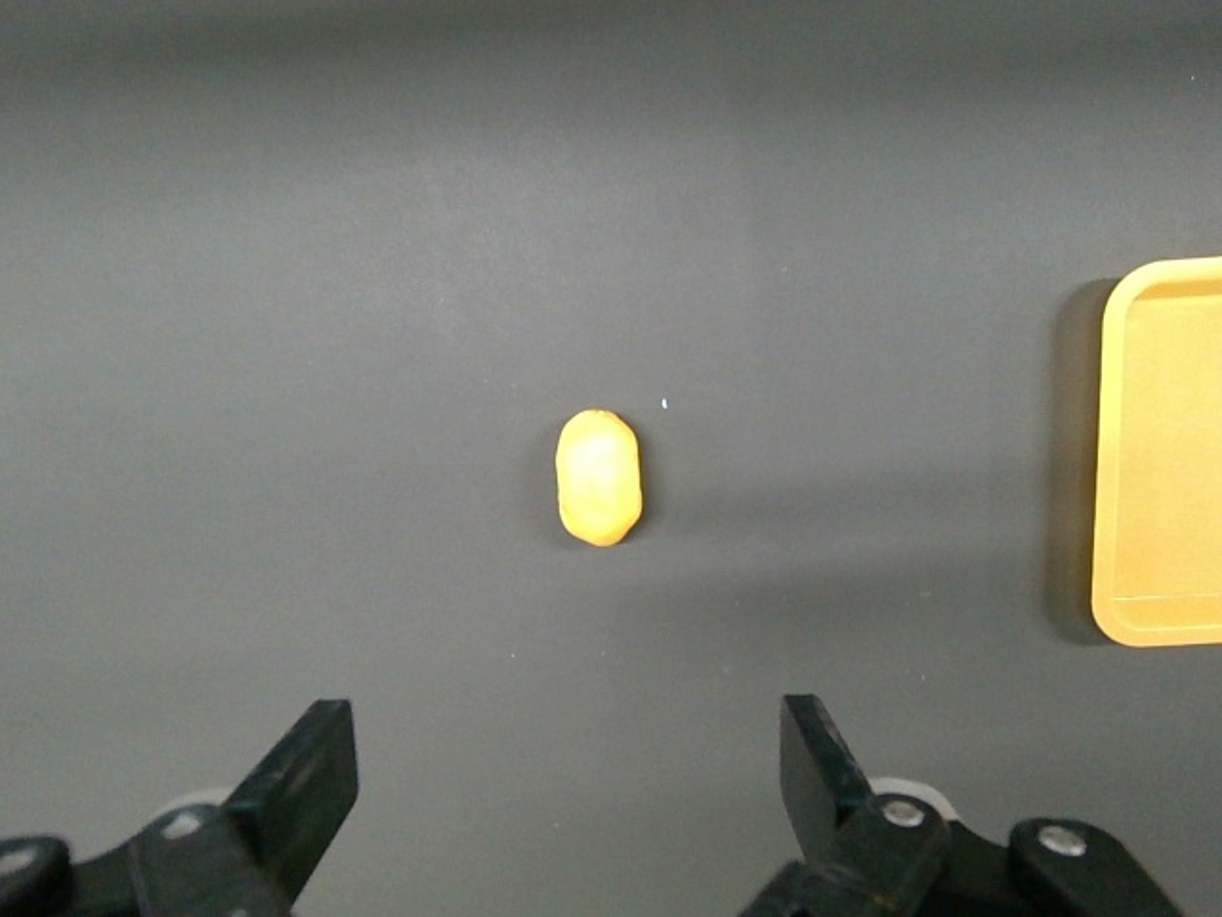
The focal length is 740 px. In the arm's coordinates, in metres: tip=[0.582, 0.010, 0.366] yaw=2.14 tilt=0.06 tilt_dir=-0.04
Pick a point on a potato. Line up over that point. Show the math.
Potato: at (600, 478)
Where the gripper would land: (617, 496)
Offset right in the picture ≈ -0.010 m
Offset up in the picture ≈ 0.011 m
Picture right, in the arm's axes = (cos(yaw), sin(yaw)) = (cos(2.14), sin(2.14)) = (-0.539, 0.842)
Picture up, in the arm's axes = (-sin(yaw), cos(yaw)) = (-0.842, -0.539)
Move = offset right · picture right + offset up · picture up = -0.010 · (-0.539, 0.842) + 0.011 · (-0.842, -0.539) = (-0.004, -0.014) m
Goal = tip + move = (0.582, 0.010) + (-0.004, -0.014) = (0.578, -0.004) m
Length of the move = √((-0.004)² + (-0.014)²) = 0.015 m
Lined up already (within 0.02 m)? 0.015 < 0.02, so yes
